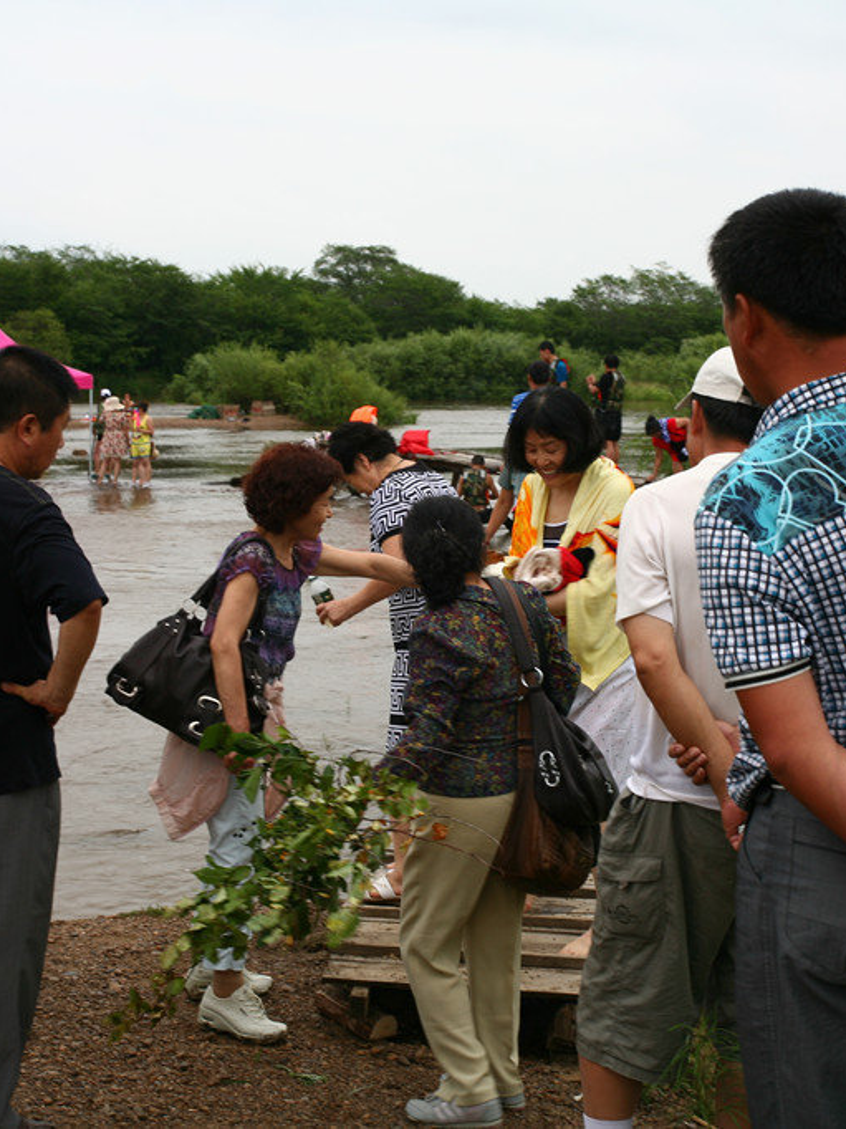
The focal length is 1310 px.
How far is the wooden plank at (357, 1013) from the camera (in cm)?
437.9
